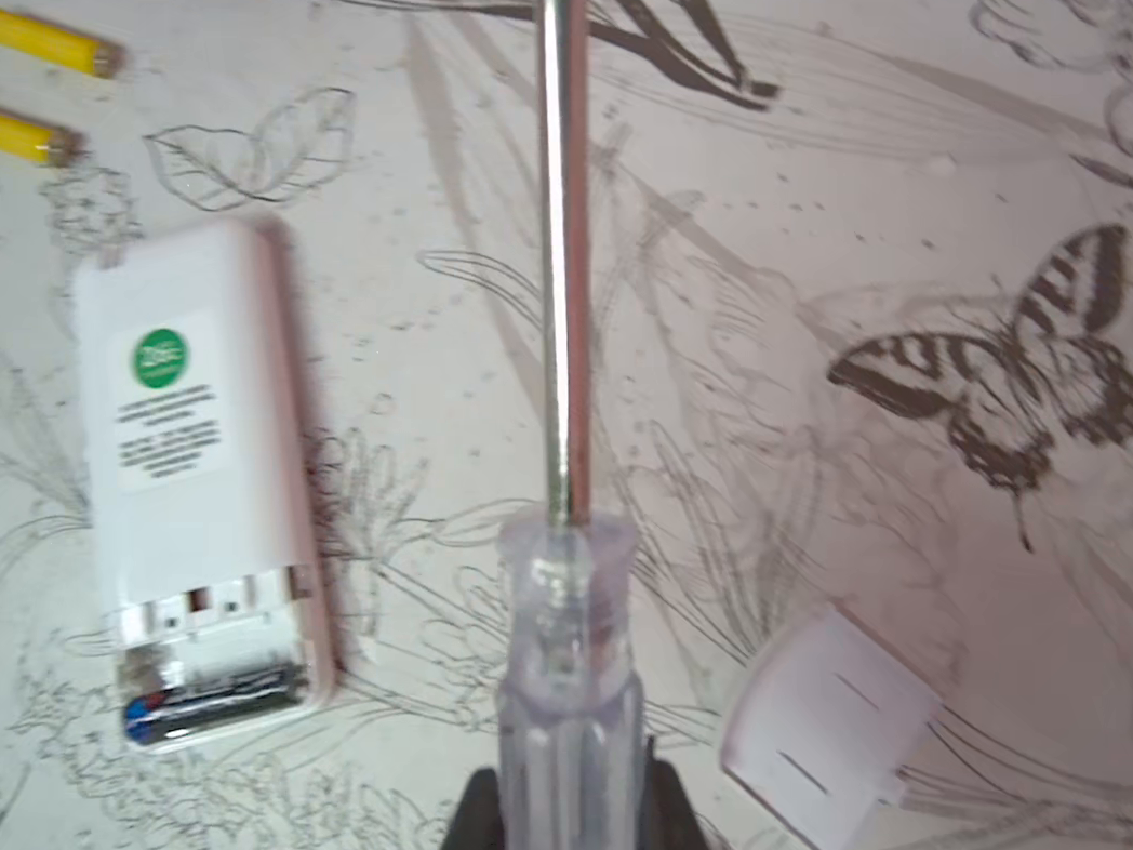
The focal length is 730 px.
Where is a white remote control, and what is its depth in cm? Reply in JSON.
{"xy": [198, 456], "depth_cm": 19.2}
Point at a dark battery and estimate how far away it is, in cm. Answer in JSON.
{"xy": [214, 700], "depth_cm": 18.4}
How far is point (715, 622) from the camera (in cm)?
19.3
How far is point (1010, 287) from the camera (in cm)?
20.4
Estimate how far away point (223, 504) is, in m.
0.189
